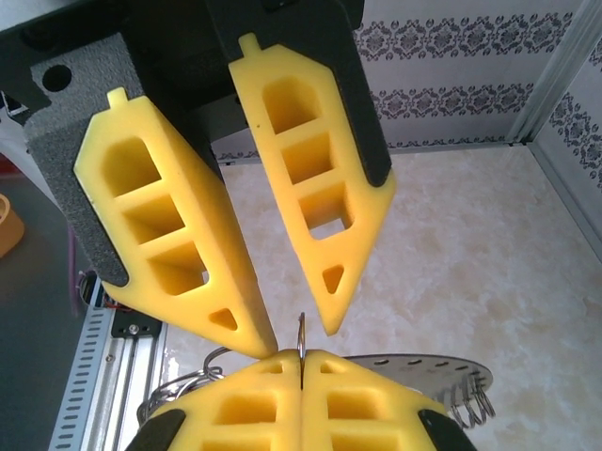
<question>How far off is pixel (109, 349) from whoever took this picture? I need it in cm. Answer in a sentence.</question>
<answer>Pixel (109, 349) has a depth from the camera of 53.6 cm.</answer>
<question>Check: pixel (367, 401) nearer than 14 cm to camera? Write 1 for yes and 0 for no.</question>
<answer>1</answer>
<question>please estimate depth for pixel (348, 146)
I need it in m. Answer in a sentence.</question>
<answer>From where the picture was taken, pixel (348, 146) is about 0.077 m away.</answer>
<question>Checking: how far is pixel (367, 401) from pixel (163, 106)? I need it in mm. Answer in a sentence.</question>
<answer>A straight line from pixel (367, 401) to pixel (163, 106) would be 77 mm long.</answer>
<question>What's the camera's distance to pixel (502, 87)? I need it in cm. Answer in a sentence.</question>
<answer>From the viewpoint of this photo, pixel (502, 87) is 73.4 cm away.</answer>
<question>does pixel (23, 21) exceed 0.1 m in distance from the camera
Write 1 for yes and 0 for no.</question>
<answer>0</answer>
